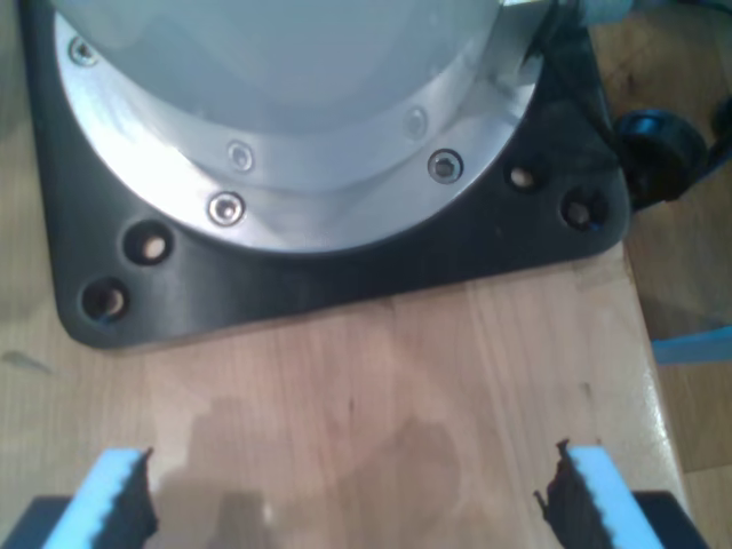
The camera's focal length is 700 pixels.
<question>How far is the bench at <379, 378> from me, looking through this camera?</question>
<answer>17.7 centimetres.</answer>
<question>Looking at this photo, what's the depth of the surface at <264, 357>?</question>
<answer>17.8 centimetres from the camera.</answer>
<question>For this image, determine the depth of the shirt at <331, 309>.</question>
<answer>The camera can't see the shirt from here.</answer>
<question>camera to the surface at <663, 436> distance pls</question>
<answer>Approximately 17.6 centimetres.</answer>
